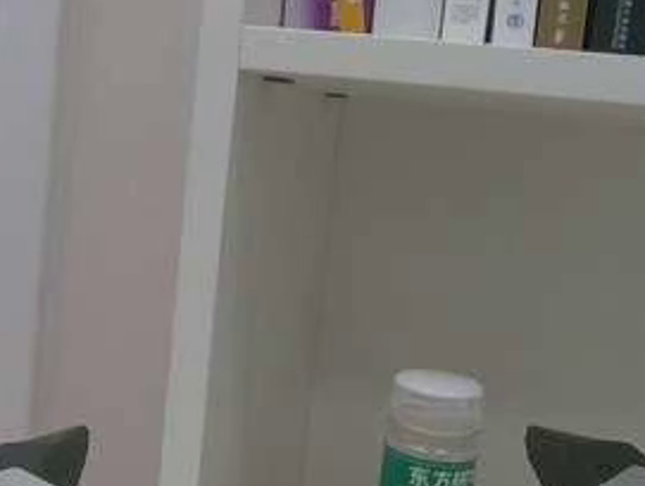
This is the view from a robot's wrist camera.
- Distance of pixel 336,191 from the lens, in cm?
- 61.5 cm
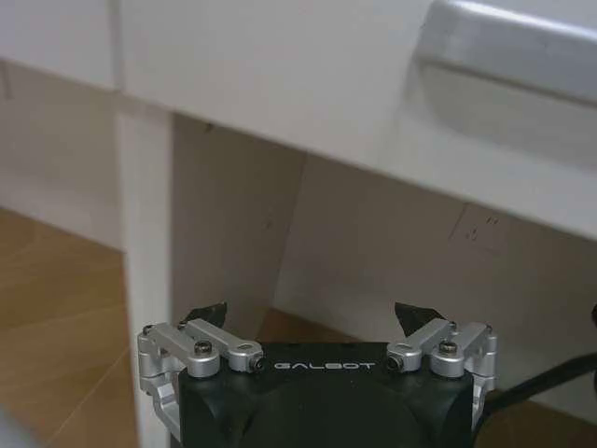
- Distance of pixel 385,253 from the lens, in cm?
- 79.1 cm
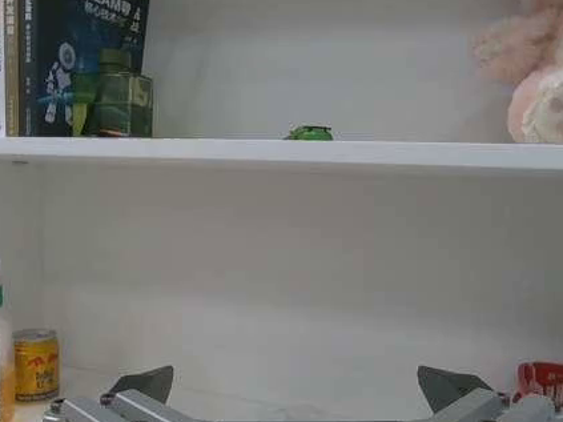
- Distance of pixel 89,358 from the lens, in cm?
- 80.5 cm
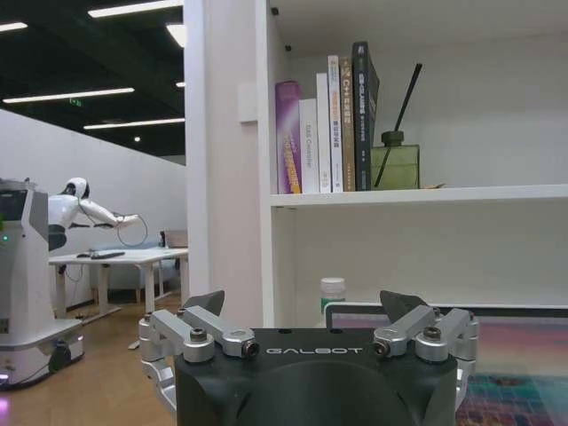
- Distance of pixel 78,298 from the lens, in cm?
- 389.5 cm
